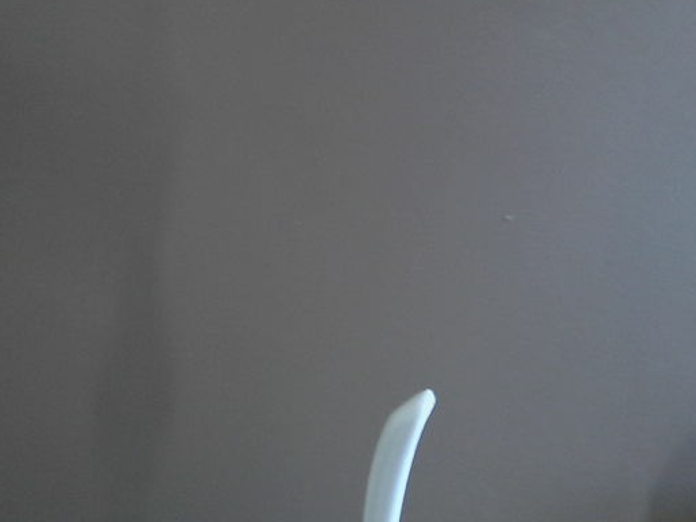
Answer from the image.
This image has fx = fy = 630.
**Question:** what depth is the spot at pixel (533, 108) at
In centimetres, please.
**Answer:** 31.9 cm

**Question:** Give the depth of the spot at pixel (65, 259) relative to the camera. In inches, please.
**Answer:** 11.1 in

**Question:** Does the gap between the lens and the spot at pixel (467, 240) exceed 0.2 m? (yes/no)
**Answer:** yes

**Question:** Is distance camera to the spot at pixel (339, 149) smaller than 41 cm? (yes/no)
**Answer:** yes

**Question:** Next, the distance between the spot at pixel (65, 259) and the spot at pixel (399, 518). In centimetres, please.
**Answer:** 20.0 cm

